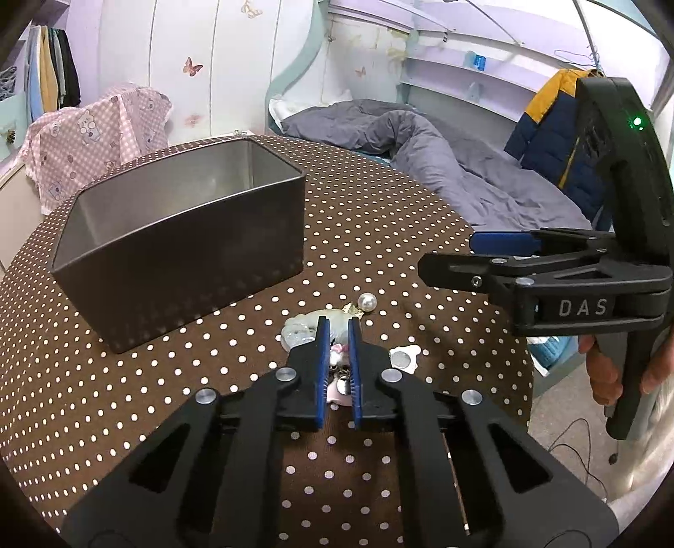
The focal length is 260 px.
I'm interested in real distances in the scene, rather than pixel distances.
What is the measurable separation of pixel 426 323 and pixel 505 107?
5.670 feet

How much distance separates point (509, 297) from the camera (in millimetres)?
81

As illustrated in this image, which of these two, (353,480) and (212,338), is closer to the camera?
(353,480)

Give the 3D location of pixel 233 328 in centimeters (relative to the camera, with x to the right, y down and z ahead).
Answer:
(-5.8, 3.7, 13.2)

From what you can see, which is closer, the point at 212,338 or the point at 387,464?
the point at 387,464

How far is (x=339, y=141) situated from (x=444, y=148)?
53.8 centimetres

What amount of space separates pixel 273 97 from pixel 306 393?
1.775m

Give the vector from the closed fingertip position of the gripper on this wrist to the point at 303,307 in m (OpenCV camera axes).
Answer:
(-0.020, -0.008, 0.018)

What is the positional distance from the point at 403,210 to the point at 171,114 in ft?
5.276

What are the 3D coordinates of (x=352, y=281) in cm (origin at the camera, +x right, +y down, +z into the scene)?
(0.9, 1.3, 16.9)

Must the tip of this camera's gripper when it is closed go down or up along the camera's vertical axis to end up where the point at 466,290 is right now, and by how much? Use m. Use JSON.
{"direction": "up", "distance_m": 0.021}

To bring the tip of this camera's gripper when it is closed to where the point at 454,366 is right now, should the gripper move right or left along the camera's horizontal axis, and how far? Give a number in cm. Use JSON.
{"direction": "right", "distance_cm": 6.5}

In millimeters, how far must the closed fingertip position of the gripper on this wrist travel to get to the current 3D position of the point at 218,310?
70

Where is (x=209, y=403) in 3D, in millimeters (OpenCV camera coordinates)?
(-37, 41, 61)

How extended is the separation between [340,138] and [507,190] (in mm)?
799

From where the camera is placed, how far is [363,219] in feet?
0.740

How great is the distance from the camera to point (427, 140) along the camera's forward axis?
83.8cm

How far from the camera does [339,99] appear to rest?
165.4cm

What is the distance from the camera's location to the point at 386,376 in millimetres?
75

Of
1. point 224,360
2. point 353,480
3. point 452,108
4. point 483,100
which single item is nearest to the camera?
point 353,480

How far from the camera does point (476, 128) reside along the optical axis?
1410 millimetres

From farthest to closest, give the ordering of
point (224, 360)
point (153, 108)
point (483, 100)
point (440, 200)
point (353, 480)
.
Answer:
point (483, 100) > point (153, 108) > point (440, 200) > point (224, 360) > point (353, 480)

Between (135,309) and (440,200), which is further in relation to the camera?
(440,200)

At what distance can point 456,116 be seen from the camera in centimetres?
151.4

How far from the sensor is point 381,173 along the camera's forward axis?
31.7cm

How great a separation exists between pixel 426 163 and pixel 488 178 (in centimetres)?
39.6

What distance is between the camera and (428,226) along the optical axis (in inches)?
9.21
